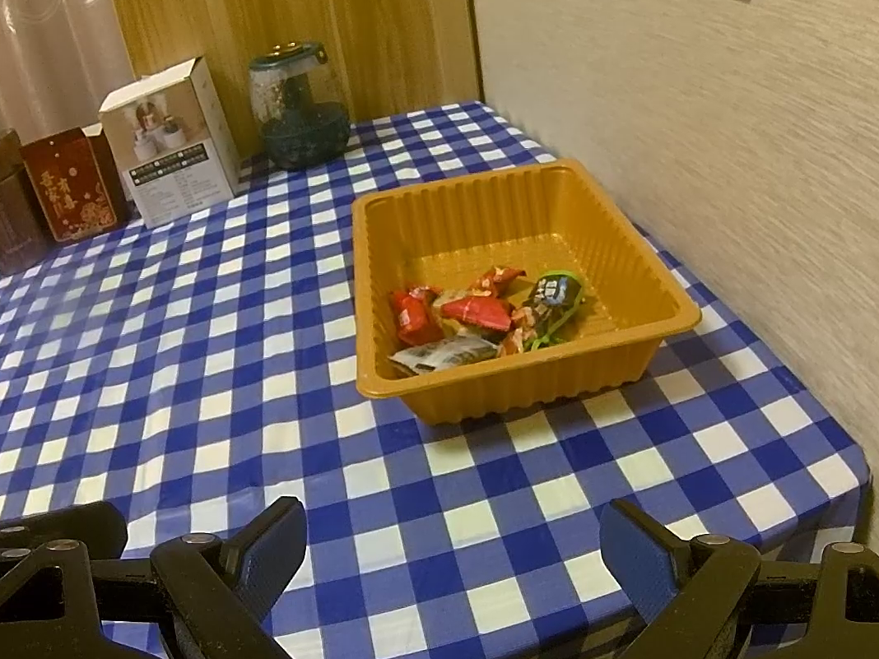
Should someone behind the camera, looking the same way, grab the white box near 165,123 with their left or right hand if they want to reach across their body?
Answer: Right
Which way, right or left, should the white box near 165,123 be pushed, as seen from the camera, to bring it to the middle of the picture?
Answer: Right
